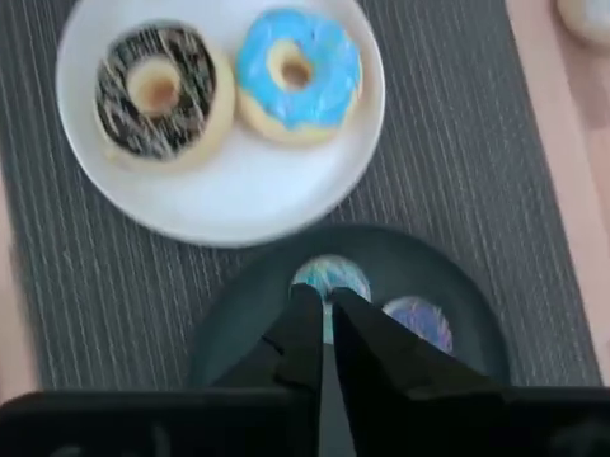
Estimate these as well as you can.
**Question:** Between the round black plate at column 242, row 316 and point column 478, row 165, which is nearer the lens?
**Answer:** Of the two, point column 478, row 165 and the round black plate at column 242, row 316, the one nearest the camera is the round black plate at column 242, row 316.

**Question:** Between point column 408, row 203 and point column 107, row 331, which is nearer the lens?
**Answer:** Of the two, point column 107, row 331 and point column 408, row 203, the one nearest the camera is point column 107, row 331.

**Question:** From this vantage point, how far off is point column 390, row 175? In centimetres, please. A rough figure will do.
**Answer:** Point column 390, row 175 lies at roughly 28cm from the camera.

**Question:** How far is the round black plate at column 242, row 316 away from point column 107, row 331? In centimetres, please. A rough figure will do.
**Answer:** Straight-line distance, the round black plate at column 242, row 316 to point column 107, row 331: 8cm.

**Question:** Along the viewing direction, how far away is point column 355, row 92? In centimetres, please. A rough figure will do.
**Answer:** The camera is separated from point column 355, row 92 by 25cm.

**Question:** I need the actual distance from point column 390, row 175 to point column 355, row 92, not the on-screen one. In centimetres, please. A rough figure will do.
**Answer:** distance from point column 390, row 175 to point column 355, row 92 is roughly 6cm

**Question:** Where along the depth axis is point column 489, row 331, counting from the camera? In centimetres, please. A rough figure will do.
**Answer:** The picture puts point column 489, row 331 at a depth of 26cm.

